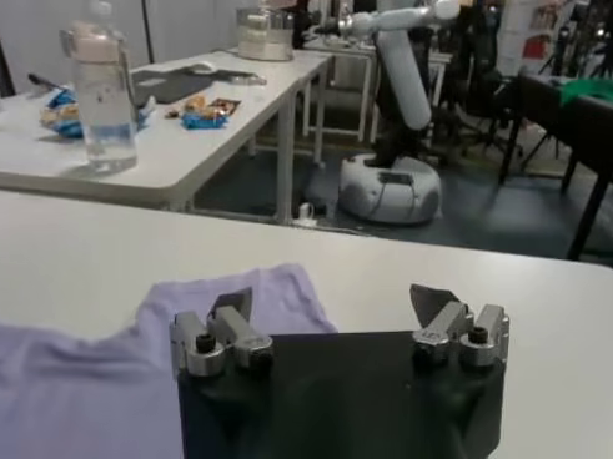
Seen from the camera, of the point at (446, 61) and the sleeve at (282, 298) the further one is the point at (446, 61).
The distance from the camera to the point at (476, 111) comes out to 11.1 ft.
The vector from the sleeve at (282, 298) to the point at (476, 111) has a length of 11.4 ft.
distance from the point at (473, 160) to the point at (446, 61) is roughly 2.8 ft
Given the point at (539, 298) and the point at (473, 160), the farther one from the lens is the point at (473, 160).
